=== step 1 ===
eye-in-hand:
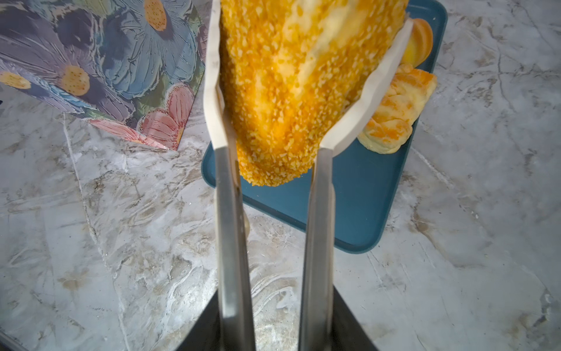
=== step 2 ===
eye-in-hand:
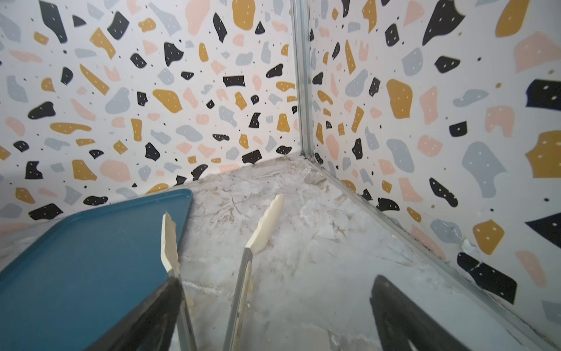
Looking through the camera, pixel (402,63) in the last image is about 11.2 in away.
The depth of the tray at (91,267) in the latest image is 11.4 in.
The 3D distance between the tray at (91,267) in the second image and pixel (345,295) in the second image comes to 14.1 in.
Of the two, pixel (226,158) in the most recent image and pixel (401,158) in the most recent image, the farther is pixel (226,158) in the most recent image.
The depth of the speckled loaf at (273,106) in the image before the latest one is 3.5 in.
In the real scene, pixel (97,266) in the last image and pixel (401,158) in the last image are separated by 19.4 in, point to point.
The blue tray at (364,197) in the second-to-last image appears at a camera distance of 10.3 in.
